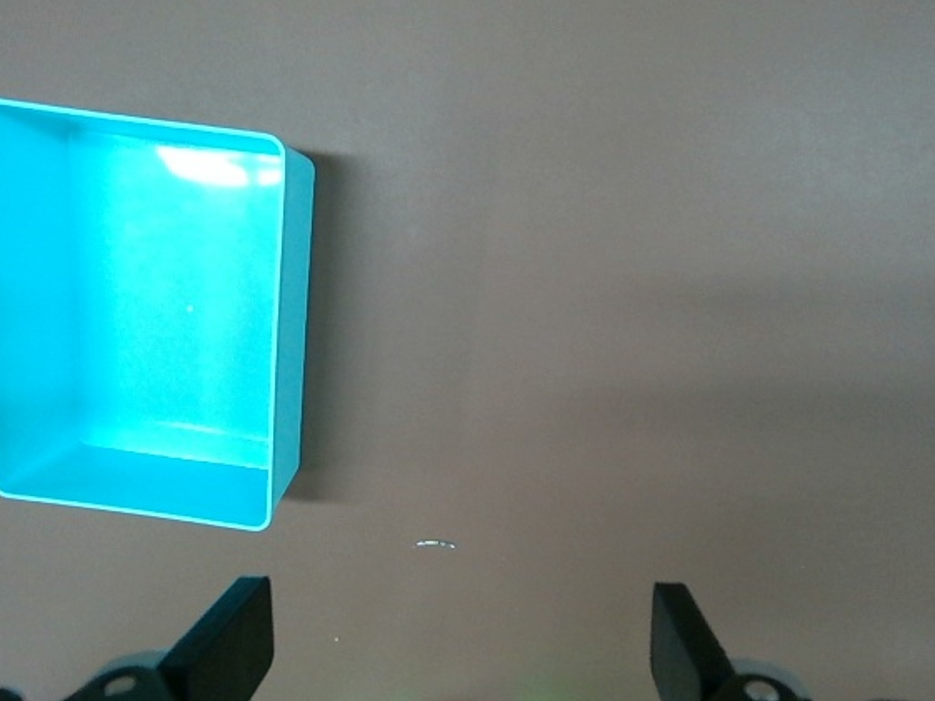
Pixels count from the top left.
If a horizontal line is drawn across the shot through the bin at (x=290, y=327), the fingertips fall below it.
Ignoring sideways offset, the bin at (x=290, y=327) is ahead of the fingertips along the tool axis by 39cm.
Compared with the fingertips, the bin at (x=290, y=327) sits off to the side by 17cm left.
